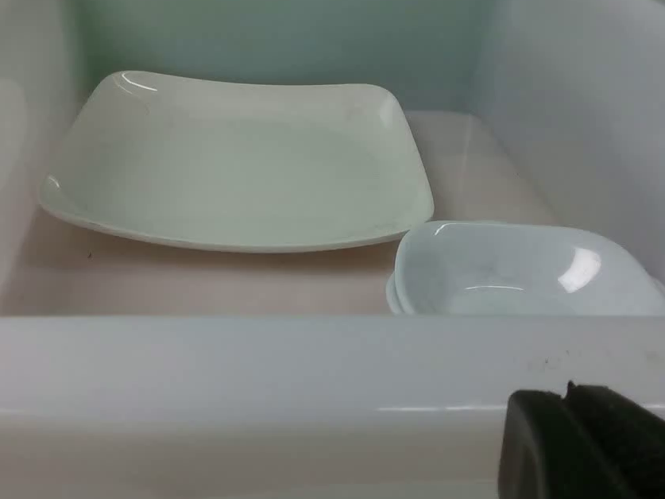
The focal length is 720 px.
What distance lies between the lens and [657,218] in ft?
1.255

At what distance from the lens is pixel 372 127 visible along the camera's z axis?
1.795 feet

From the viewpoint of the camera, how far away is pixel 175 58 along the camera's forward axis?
1.896 feet

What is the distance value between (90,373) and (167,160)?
37.4 cm

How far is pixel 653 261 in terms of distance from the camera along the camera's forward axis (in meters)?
0.385

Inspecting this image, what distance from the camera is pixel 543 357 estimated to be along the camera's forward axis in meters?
0.138

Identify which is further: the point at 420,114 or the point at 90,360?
the point at 420,114

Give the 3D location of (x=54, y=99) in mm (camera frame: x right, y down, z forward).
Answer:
(-187, -101, 475)

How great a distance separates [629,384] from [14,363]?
113mm

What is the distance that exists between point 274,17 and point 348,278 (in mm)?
265

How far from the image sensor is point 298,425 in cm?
12.6

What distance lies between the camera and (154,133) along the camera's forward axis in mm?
515

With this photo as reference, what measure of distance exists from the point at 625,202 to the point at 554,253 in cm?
6.7

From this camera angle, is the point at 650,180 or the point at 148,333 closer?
the point at 148,333

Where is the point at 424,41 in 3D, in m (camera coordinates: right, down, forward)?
(0.075, -0.170, 0.595)

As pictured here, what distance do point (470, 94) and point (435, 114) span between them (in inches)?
1.37

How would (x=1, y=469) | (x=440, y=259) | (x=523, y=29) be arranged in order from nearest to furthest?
(x=1, y=469) < (x=440, y=259) < (x=523, y=29)

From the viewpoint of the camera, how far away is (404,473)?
13.3cm

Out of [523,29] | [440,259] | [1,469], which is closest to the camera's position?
[1,469]

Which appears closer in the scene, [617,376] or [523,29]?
[617,376]

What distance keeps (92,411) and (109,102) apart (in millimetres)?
429

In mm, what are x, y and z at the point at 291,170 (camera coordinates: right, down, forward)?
(-28, -55, 495)

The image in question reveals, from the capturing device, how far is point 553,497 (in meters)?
0.096
